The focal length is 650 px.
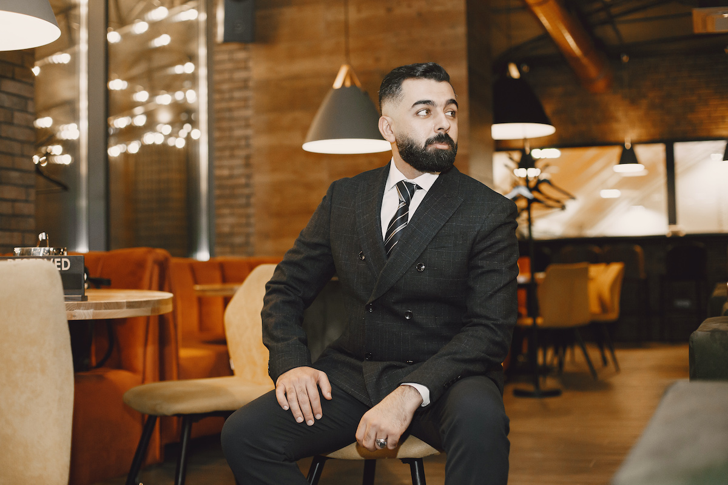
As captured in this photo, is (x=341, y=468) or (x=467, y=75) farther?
(x=467, y=75)

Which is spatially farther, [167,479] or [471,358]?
[167,479]

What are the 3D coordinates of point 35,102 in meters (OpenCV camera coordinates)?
(-2.16, -0.92, 4.25)

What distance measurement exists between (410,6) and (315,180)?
1638mm

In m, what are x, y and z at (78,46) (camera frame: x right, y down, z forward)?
(-2.14, -1.47, 4.87)

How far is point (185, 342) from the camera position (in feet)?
13.0

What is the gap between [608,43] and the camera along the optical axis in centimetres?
983

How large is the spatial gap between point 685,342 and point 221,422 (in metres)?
7.28

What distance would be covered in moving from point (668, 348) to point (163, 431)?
261 inches

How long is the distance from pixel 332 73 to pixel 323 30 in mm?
383

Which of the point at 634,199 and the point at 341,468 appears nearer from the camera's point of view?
the point at 341,468

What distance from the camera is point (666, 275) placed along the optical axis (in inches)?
347

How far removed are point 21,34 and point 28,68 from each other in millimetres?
1748

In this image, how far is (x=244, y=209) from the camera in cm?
595

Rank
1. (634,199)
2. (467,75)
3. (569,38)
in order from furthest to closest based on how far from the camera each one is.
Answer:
(634,199) → (569,38) → (467,75)

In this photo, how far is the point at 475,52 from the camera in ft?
17.3

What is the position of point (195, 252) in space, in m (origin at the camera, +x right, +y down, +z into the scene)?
(-1.62, 0.10, 6.25)

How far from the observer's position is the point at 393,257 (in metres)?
1.56

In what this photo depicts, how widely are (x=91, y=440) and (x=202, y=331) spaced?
5.84ft

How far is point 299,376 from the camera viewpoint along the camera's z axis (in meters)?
1.48

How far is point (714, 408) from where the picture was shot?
537 mm

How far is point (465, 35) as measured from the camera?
16.8 feet

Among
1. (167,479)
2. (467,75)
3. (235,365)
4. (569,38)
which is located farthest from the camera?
(569,38)
